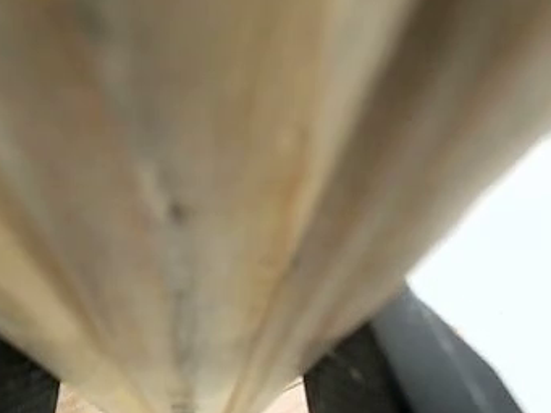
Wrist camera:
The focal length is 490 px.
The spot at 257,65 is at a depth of 1.5 in.
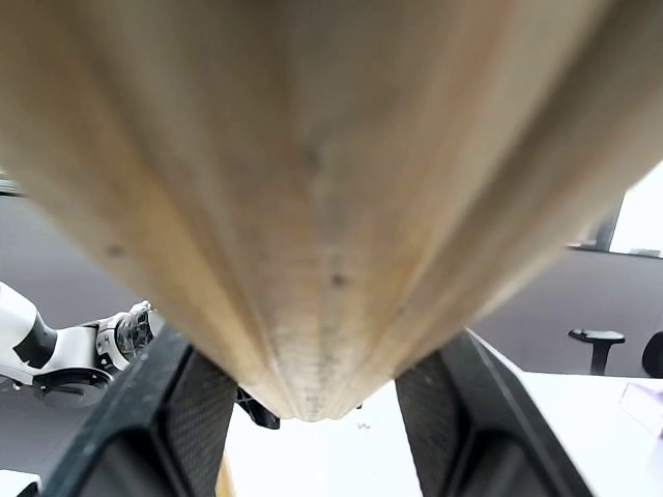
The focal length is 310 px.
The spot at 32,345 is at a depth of 12.4 in.
